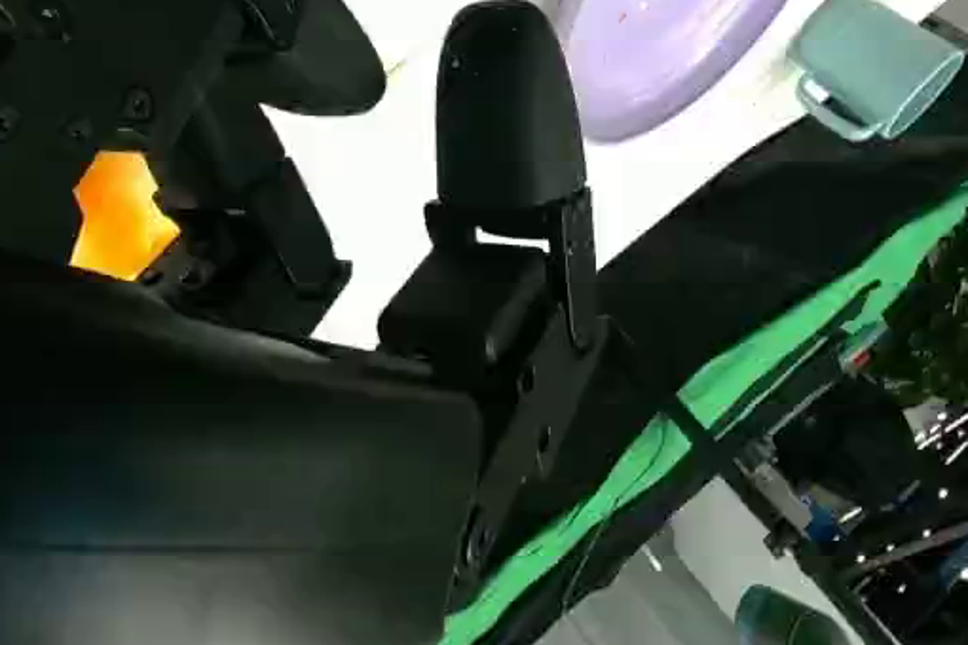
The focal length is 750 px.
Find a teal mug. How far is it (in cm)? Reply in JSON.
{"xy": [883, 69], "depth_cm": 52.7}
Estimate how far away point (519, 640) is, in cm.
101.4
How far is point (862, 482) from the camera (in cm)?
286.7
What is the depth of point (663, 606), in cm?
159.6
